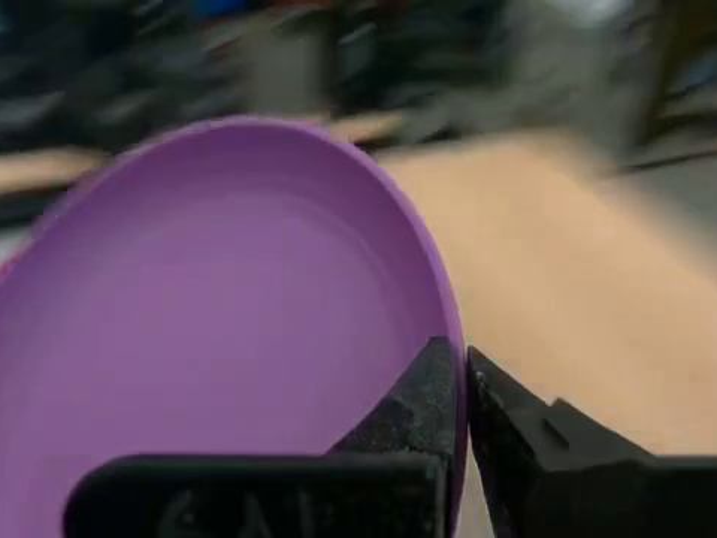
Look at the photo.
closest to lens, the surface at (575,233) or the surface at (121,420) = The surface at (121,420).
the surface at (160,244) depth value = 18 cm.
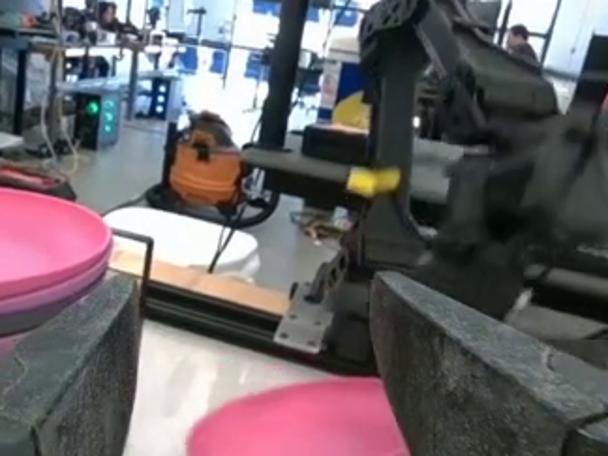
closest to lens, the surface at (44,211) or the surface at (231,184) = The surface at (44,211).
the surface at (460,214) depth value = 44 cm.
